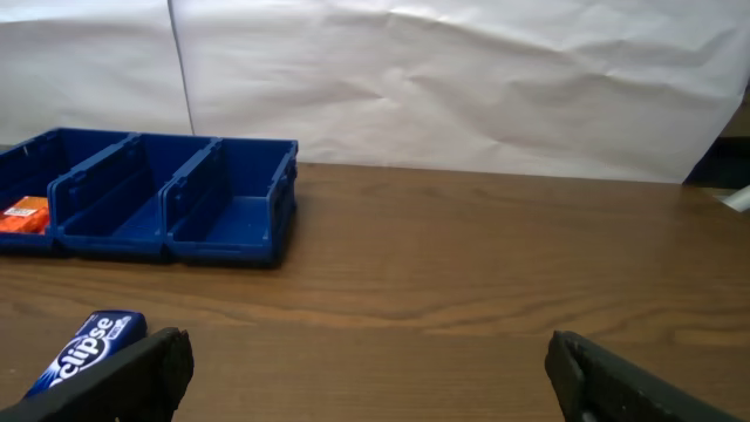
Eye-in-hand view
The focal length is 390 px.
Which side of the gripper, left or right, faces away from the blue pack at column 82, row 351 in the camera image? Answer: Right.
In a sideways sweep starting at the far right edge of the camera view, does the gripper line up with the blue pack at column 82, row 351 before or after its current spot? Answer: After.
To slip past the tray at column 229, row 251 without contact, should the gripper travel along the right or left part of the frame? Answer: Right.
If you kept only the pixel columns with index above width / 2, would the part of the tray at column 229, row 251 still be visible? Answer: No.
